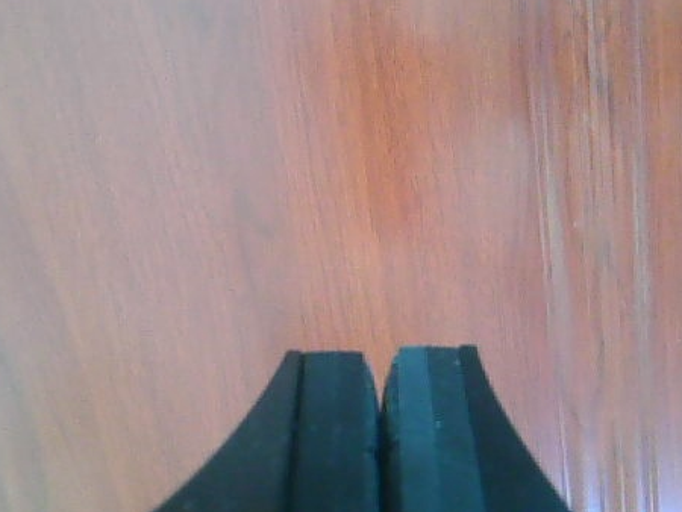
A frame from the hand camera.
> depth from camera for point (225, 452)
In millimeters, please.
84
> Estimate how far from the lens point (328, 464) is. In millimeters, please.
81
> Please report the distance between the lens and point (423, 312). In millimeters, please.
330
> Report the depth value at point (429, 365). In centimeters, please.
9.7
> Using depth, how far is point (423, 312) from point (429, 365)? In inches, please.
9.2
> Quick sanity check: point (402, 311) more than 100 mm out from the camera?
Yes
